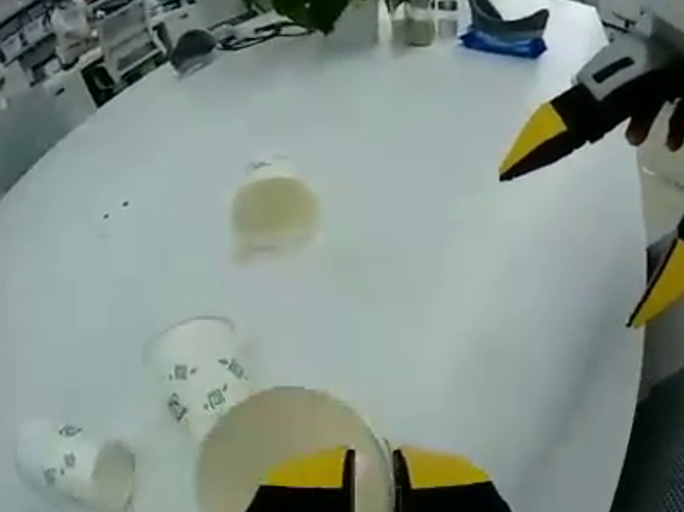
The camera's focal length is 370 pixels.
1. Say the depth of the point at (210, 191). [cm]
It's about 41 centimetres away.
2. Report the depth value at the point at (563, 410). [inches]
8 inches or so.
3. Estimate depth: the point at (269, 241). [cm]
The camera is 34 centimetres from the point at (269, 241).
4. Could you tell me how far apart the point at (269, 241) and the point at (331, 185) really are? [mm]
Roughly 93 millimetres.
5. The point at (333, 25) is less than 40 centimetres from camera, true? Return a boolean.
false
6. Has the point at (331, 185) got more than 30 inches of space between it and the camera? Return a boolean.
false
